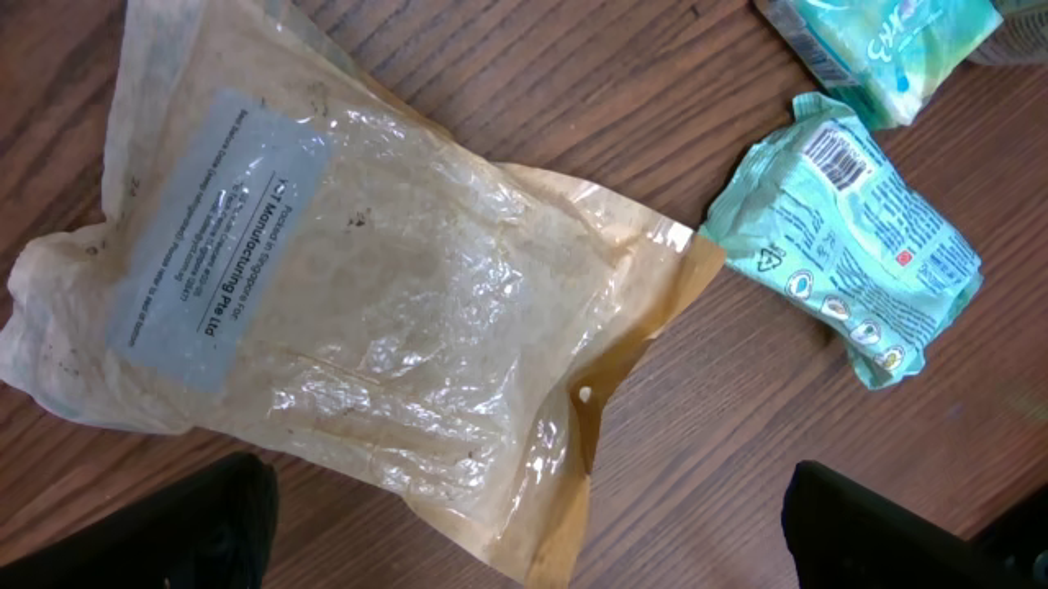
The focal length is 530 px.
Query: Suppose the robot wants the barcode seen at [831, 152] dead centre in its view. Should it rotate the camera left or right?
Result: right
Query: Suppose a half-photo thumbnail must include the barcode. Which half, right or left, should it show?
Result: right
